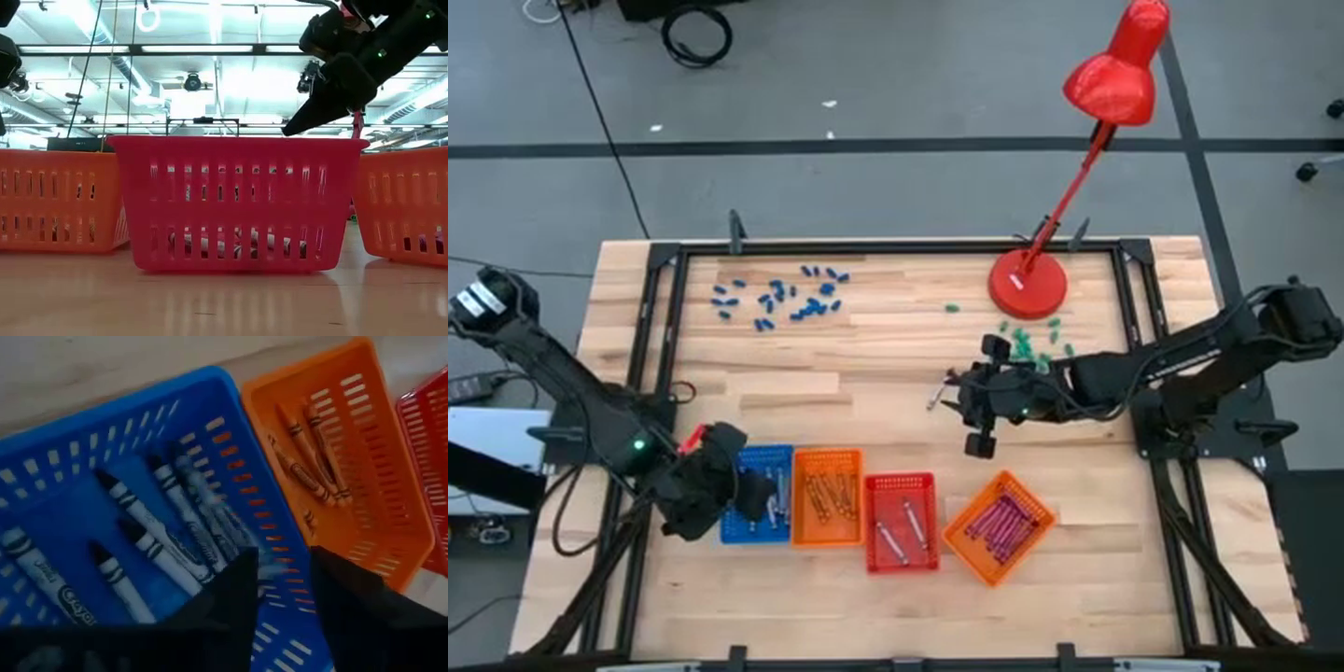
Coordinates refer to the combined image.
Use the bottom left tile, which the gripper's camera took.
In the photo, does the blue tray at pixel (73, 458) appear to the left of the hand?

Yes.

